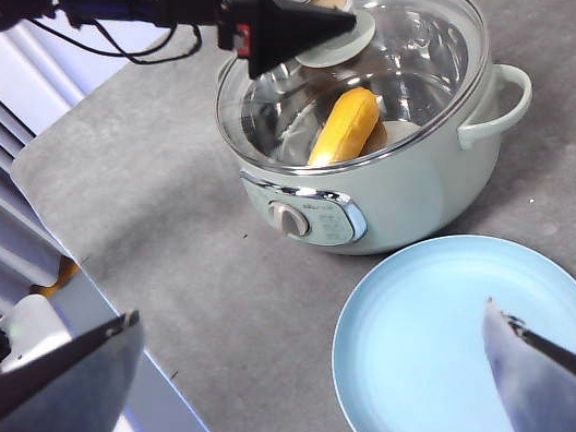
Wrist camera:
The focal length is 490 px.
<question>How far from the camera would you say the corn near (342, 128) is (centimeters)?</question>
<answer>46.6 cm</answer>
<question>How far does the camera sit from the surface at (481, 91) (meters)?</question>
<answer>0.365 m</answer>
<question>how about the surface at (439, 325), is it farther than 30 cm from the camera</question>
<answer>Yes</answer>
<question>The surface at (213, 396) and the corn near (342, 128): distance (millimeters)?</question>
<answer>273 mm</answer>
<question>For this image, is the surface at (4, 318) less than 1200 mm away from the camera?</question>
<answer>Yes</answer>
